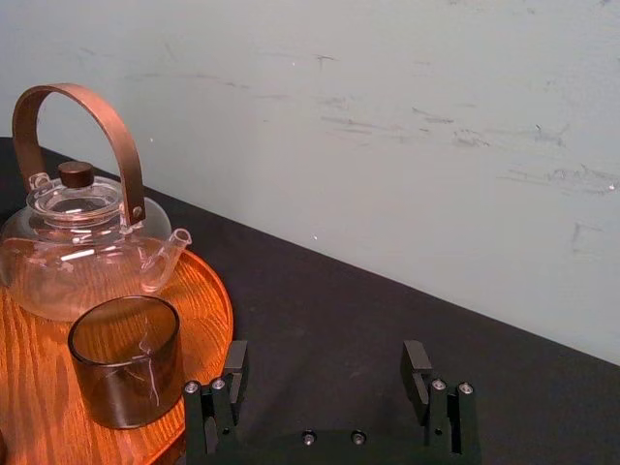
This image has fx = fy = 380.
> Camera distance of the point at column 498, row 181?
Approximately 345 mm
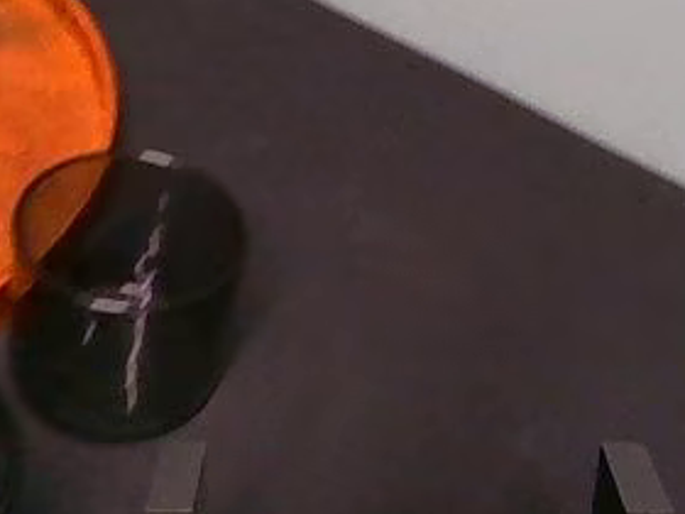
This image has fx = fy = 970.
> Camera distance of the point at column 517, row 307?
Approximately 368 mm
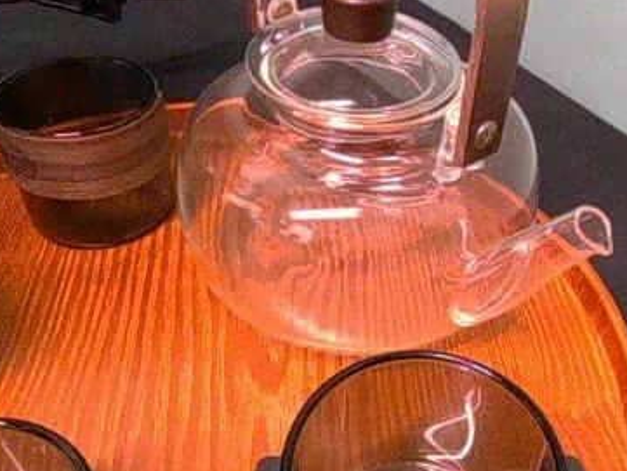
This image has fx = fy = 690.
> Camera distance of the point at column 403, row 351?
Approximately 183 mm
